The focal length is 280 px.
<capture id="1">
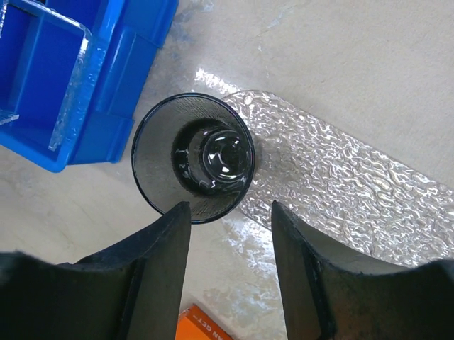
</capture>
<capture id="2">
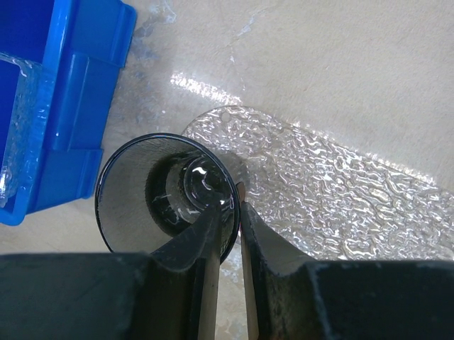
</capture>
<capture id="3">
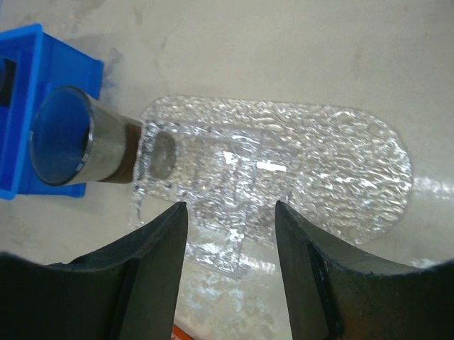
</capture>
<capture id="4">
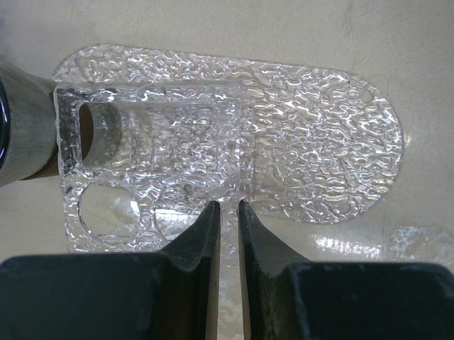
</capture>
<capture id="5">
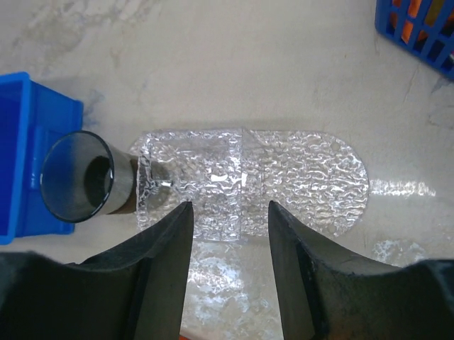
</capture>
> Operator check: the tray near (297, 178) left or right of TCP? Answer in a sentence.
It's right for the tray near (297, 178).
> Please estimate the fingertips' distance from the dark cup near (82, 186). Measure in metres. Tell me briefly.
Around 0.208 metres to the dark cup near (82, 186).
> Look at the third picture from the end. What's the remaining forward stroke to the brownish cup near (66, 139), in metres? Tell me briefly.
0.110 metres in the pointing direction.
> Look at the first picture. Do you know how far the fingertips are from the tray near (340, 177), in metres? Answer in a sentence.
It measures 0.152 metres.
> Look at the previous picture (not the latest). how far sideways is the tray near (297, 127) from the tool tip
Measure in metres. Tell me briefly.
About 0.051 metres right.
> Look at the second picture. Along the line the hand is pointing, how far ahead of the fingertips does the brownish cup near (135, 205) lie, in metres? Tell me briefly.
Around 0.018 metres to go.
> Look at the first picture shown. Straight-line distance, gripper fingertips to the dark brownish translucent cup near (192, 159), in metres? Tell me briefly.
About 0.103 metres straight-line.
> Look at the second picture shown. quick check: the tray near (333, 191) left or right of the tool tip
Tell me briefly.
Right, judging by the image.
